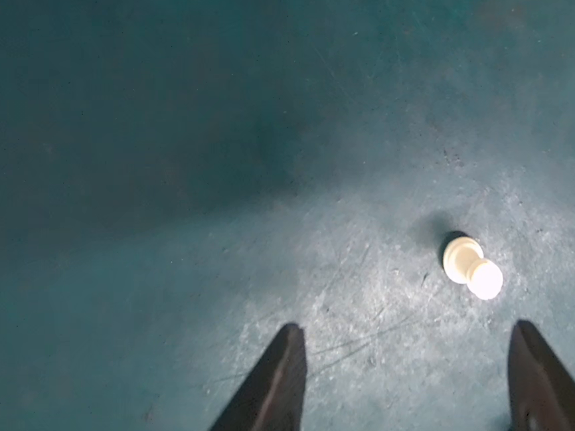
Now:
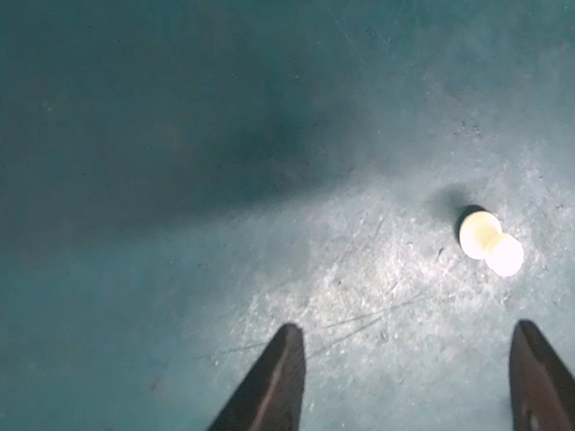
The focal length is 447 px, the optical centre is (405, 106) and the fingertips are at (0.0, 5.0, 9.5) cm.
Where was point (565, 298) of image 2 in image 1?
[547, 320]
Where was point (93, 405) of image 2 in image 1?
out of view
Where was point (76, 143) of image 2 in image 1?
[73, 178]
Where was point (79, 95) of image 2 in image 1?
[78, 133]
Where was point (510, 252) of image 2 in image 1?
[488, 278]
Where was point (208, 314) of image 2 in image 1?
[200, 343]
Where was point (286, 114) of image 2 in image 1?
[275, 147]
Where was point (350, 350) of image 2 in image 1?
[338, 376]
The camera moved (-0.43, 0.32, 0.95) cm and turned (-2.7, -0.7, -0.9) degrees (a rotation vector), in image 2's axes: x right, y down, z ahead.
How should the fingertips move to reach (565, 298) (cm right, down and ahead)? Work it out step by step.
Match in image 1: (547, 320)
Lens distortion: small
Without the rotation = (547, 320) rotated by (2.7, 0.7, 0.9) degrees = (547, 298)
Disparity in x = 547 - 565 = -18 px
Pixels from centre = 547 - 405 = 142 px
Depth = (focal length * move right - pixels from centre * move ahead) / disparity = (447 * (-0.43) - 142 * 0.95) / (-18) = (-192.21 - 134.9) / (-18) = -327.11 / (-18) = 18.2 cm
Right of the camera: about 6.5 cm
Down from the camera: about 7.3 cm
From the fingertips = (right, down, depth) - fingertips = (6.5, 7.3, 18.2) - (0.0, 5.0, 9.5) = (6.5, 2.3, 8.7) cm
Would closing now pinch that exact spot? no
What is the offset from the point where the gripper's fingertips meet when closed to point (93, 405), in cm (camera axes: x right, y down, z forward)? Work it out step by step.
Match in image 1: out of view, so can't triangulate
Depth by eye: about 14.8 cm
Right of the camera: about -10.4 cm
Down from the camera: about 9.3 cm
From the fingertips = (right, down, depth) - fingertips = (-10.4, 9.3, 14.8) - (0.0, 5.0, 9.5) = (-10.4, 4.3, 5.3) cm
Would closing now pinch that exact spot? no
